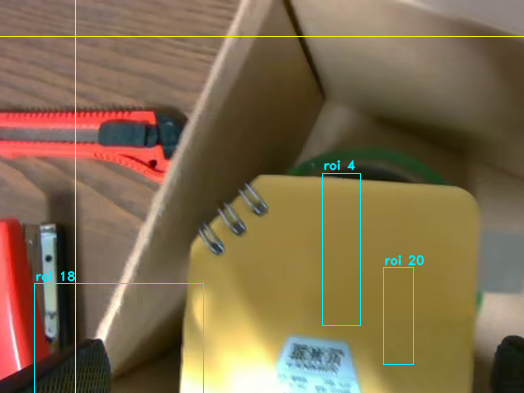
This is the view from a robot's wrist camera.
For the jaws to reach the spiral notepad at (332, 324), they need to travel 9 millimeters to the right, 1 millimeter up and 16 millimeters forward.
